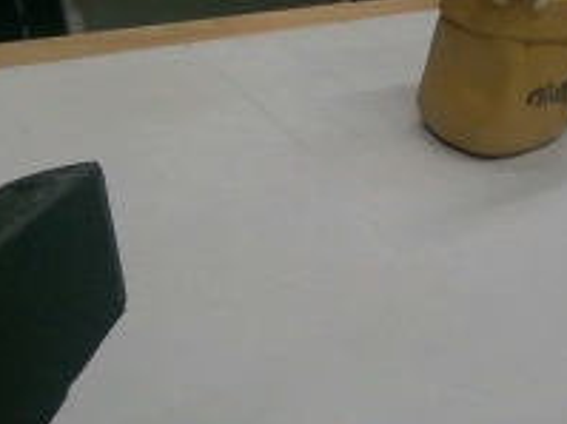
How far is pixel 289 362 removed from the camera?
0.630 ft

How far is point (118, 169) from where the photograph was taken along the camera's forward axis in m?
0.290

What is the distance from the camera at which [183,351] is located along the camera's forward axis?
198mm

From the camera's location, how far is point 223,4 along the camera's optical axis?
5.821ft

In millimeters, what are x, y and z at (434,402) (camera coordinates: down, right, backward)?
(56, 45, -177)

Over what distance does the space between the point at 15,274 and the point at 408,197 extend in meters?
0.212

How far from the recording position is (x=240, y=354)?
19.6 cm

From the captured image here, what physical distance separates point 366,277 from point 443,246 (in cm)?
3.7

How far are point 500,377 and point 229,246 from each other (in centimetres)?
11.1

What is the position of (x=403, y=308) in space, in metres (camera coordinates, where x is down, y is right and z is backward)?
(0.033, 0.042, -0.210)

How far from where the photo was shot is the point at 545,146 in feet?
1.002

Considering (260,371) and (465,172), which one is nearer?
(260,371)

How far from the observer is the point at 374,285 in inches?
8.68

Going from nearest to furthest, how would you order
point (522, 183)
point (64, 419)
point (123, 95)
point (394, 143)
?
point (64, 419)
point (522, 183)
point (394, 143)
point (123, 95)

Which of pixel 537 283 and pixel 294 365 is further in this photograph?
pixel 537 283

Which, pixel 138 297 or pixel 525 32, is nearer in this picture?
pixel 138 297

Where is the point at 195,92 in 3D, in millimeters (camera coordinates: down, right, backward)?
(-66, -47, -358)

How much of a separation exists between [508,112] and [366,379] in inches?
6.14

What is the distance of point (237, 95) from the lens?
1.168ft

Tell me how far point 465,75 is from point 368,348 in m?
0.149

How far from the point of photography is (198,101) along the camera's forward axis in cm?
34.8

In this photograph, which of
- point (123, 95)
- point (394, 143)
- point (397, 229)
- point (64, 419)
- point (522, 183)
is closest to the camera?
point (64, 419)

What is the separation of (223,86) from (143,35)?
0.119 metres
